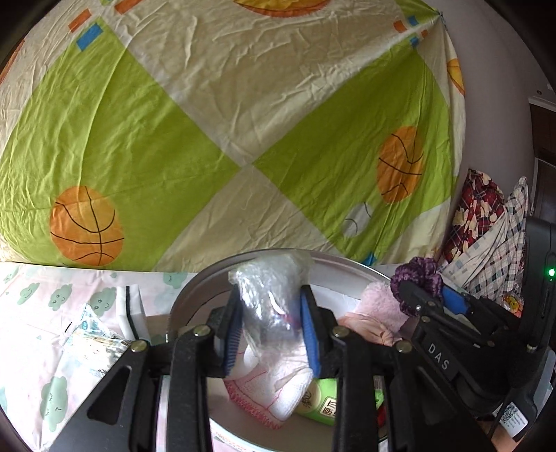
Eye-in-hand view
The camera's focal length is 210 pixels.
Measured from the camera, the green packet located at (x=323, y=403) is 12cm away.
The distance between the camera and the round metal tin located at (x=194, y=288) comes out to 21cm.
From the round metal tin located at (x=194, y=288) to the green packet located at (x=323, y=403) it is 17cm.
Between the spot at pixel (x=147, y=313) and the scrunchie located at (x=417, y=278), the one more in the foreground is the scrunchie located at (x=417, y=278).
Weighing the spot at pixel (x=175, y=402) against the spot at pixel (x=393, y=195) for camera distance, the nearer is the spot at pixel (x=175, y=402).
